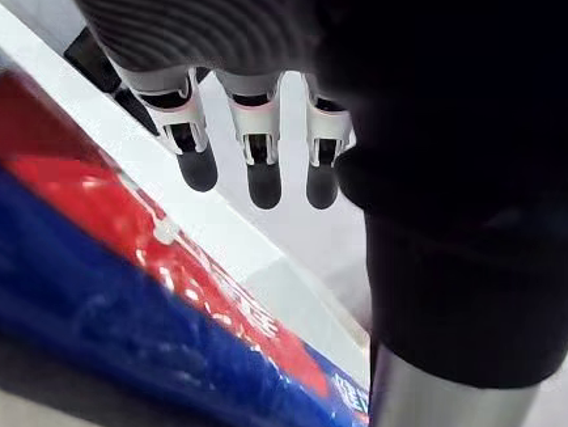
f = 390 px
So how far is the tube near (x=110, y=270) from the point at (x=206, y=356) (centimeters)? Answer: Roughly 3 centimeters in a straight line.
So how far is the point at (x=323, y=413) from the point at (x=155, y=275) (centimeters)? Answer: Roughly 6 centimeters in a straight line.
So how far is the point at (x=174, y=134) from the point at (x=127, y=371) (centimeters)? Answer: Roughly 10 centimeters in a straight line.
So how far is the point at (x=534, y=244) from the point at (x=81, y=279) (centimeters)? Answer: Roughly 8 centimeters in a straight line.
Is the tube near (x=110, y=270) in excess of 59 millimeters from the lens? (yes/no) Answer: yes
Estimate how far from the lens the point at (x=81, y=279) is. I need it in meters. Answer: It's about 0.08 meters away.
